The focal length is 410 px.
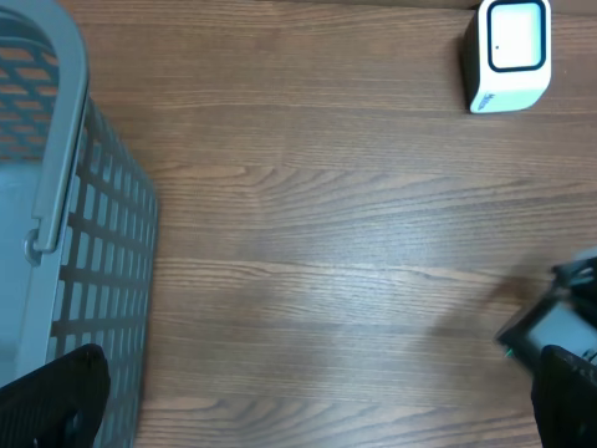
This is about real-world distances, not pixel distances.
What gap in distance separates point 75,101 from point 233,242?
286 millimetres

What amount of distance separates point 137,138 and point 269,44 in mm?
222

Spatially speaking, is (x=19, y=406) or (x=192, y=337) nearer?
(x=19, y=406)

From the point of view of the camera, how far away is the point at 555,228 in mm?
501

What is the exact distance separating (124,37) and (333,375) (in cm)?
53.1

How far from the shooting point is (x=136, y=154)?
1.754ft

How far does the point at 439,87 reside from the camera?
54.5 cm

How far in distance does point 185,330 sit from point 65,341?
223mm

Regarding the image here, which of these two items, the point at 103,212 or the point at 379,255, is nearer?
the point at 103,212

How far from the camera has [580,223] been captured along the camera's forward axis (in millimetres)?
502

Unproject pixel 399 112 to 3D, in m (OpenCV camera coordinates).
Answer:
(0.137, -0.150, 0.539)

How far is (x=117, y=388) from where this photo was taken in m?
0.08

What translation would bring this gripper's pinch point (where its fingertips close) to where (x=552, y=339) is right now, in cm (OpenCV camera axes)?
(18.9, 5.3, 19.9)

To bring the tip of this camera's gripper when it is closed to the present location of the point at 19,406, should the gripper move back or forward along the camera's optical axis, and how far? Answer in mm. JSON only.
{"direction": "back", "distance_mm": 30}

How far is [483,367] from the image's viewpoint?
1.541ft

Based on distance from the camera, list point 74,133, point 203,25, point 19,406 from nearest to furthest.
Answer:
point 19,406 → point 74,133 → point 203,25

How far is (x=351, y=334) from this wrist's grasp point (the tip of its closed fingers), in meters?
0.40

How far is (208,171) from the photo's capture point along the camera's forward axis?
0.53 m

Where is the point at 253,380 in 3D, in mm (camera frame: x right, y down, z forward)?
(-53, 183, 474)

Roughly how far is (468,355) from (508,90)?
12.83 inches

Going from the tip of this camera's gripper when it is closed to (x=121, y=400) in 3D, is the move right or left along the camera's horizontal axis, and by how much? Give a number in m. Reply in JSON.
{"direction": "left", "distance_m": 0.040}

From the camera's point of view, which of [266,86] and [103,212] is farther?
[266,86]

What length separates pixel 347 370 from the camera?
473 millimetres

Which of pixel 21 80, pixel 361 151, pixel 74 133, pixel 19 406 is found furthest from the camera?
pixel 361 151

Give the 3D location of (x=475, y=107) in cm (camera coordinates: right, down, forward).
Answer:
(23.4, -15.3, 52.2)

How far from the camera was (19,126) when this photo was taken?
412 mm

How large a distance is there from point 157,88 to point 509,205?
49.2 cm
